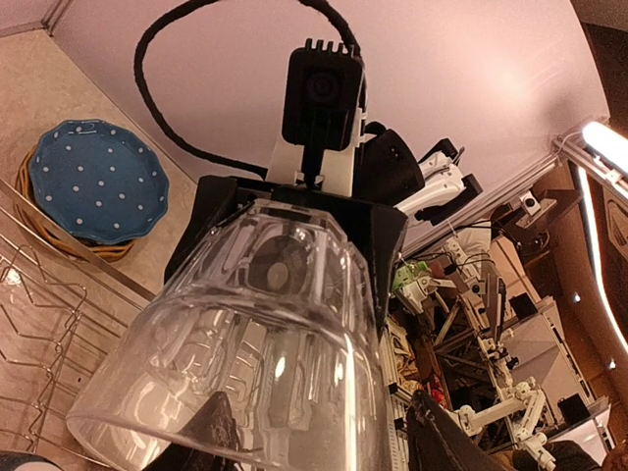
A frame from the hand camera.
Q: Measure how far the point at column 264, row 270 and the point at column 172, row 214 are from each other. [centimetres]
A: 52.2 centimetres
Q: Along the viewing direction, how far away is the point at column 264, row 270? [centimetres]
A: 10.9 centimetres
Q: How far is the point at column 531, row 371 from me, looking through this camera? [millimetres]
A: 3280 millimetres
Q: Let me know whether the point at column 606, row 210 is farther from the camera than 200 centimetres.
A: Yes
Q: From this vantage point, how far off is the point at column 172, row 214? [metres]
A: 0.573 metres
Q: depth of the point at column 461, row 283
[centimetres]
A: 97.2 centimetres
